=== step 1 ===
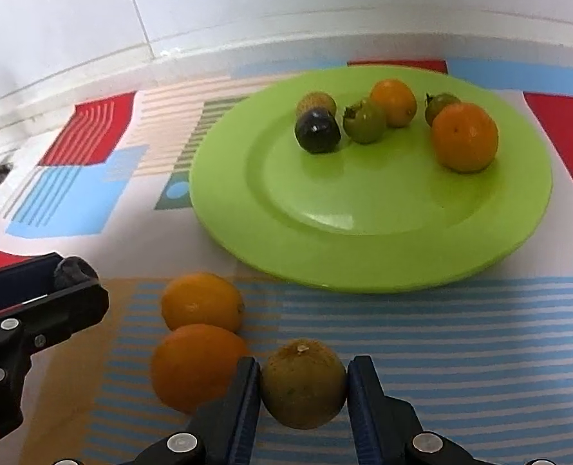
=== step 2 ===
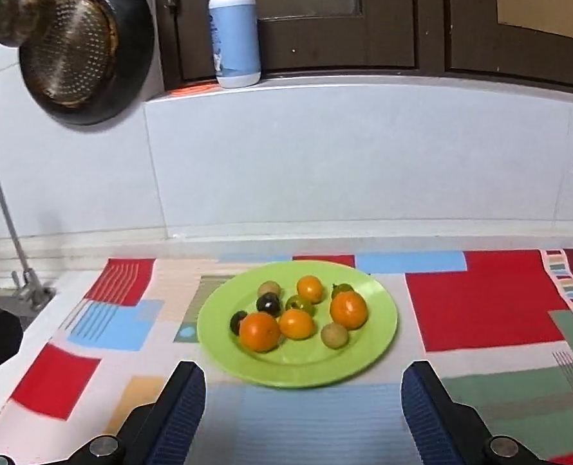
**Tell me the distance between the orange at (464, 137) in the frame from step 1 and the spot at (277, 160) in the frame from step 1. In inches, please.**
4.6

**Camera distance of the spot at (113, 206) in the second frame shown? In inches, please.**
22.3

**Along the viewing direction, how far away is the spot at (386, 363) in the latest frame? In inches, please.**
14.5

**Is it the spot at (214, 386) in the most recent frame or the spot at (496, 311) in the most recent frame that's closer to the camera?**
spot at (214, 386) in the most recent frame

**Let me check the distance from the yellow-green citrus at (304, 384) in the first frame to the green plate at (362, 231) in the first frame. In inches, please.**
4.4

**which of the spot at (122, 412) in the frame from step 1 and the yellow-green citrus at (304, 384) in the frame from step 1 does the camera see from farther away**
spot at (122, 412) in the frame from step 1

